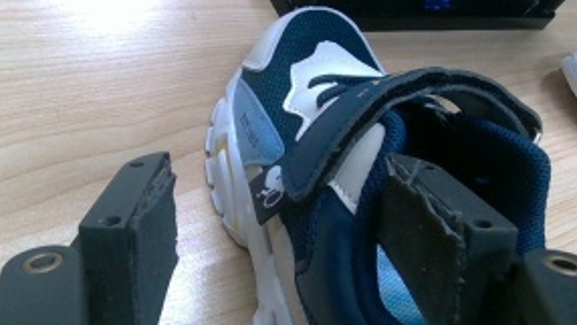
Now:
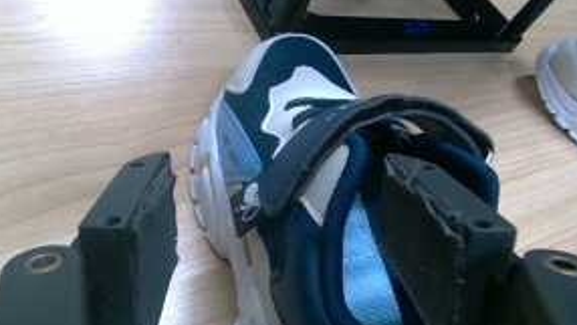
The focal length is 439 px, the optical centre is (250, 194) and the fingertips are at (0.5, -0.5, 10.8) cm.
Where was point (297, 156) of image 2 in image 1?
[323, 138]
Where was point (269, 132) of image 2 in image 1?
[291, 111]
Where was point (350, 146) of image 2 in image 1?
[385, 125]
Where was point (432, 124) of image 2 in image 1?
[474, 101]
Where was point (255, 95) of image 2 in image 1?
[275, 73]
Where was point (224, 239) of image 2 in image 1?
[243, 226]
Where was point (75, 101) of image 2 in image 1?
[85, 81]
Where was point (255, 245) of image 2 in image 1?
[277, 233]
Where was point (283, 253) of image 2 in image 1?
[310, 242]
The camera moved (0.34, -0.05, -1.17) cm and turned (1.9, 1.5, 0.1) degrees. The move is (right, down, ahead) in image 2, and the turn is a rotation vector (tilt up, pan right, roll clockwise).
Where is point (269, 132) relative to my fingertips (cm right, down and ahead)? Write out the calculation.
Same point in image 1: (291, 111)
Lens distortion: small
Corrected for the turn = (291, 111) rotated by (-1.9, -1.5, -0.1) degrees = (279, 126)
Shift in x = 279 - 269 = 10 px
Pixels from centre = 279 - 250 = 29 px
Depth = (focal length · move right - pixels from centre · move ahead) / shift = (439 · 0.34 - 29 · (-1.17)) / 10 = (149.26 - (-33.93)) / 10 = 183.19 / 10 = 18.3 cm
Right of the camera = (x - centre x) · depth / focal length = (269 - 250) · 18.3 / 439 = 0.8 cm
Down from the camera = (y - centre y) · depth / focal length = (132 - 194) · 18.3 / 439 = -2.6 cm
Offset = (right, down, depth) - fingertips = (0.8, -2.6, 18.3) - (0.5, -0.5, 10.8) = (0.3, -2.1, 7.5) cm
If I closed now, would that point be between the fingertips? no
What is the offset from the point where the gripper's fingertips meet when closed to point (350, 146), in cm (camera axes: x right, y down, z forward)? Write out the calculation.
Same point in image 1: (385, 125)
Lens distortion: small
Corrected for the turn = (385, 125) rotated by (-1.9, -1.5, -0.1) degrees = (372, 140)
Shift in x = 372 - 350 = 22 px
Pixels from centre = 372 - 250 = 122 px
Depth = (focal length · move right - pixels from centre · move ahead) / shift = (439 · 0.34 - 122 · (-1.17)) / 22 = (149.26 - (-142.74)) / 22 = 292 / 22 = 13.3 cm
Right of the camera = (x - centre x) · depth / focal length = (350 - 250) · 13.3 / 439 = 3.0 cm
Down from the camera = (y - centre y) · depth / focal length = (146 - 194) · 13.3 / 439 = -1.5 cm
Offset = (right, down, depth) - fingertips = (3.0, -1.5, 13.3) - (0.5, -0.5, 10.8) = (2.5, -1.0, 2.5) cm
If I closed now, would that point be between the fingertips? no
